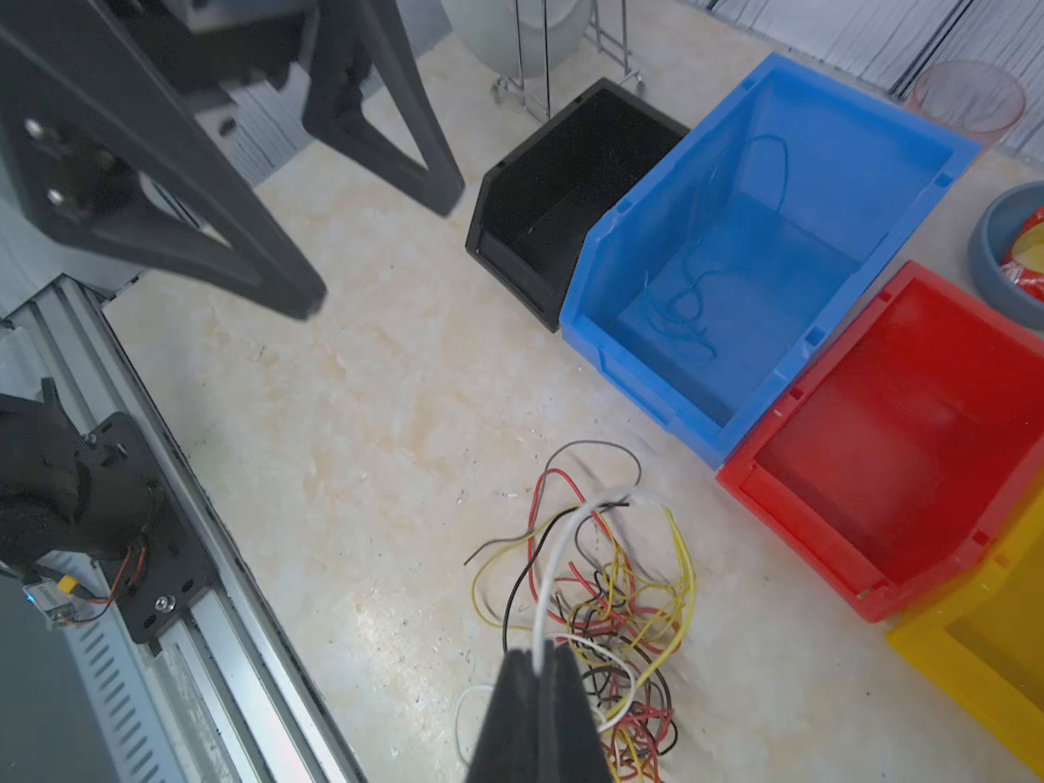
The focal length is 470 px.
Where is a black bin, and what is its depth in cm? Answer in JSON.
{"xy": [564, 177], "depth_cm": 44.9}
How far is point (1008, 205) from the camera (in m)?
0.356
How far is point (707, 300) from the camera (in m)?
0.402
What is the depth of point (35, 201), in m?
0.116
